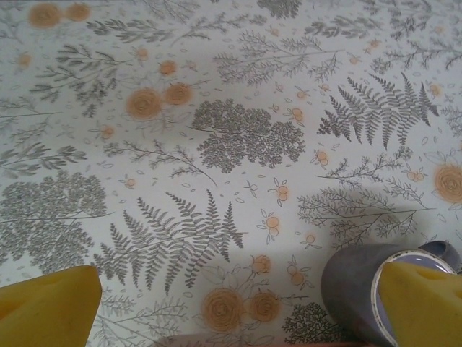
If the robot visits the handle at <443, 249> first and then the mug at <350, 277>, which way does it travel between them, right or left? Left.
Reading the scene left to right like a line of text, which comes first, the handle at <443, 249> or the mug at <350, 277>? The mug.
